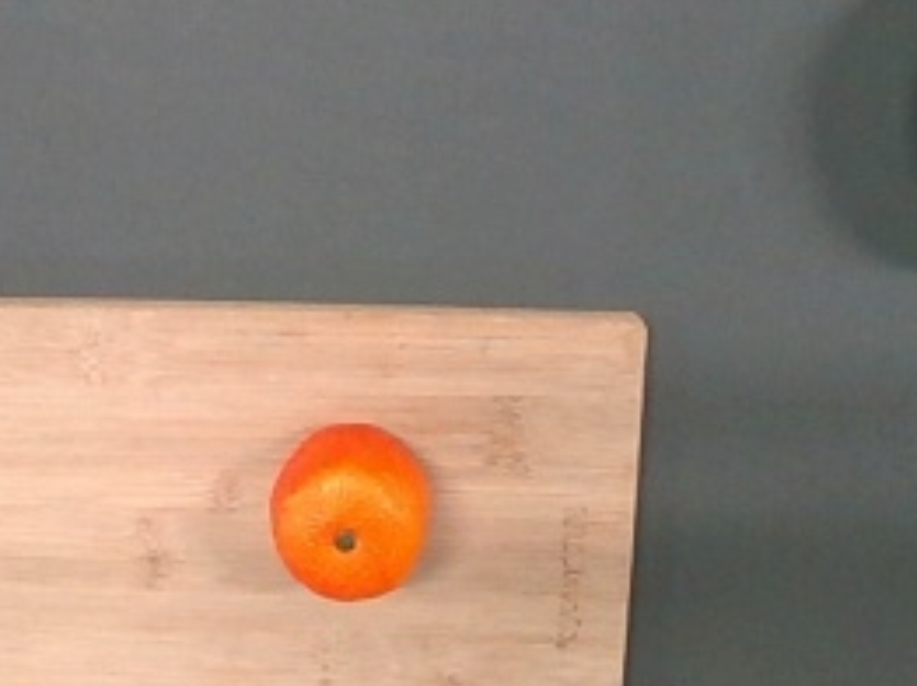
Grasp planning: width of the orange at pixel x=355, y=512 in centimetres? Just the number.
6.5
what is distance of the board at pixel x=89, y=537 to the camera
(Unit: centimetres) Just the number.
61.3
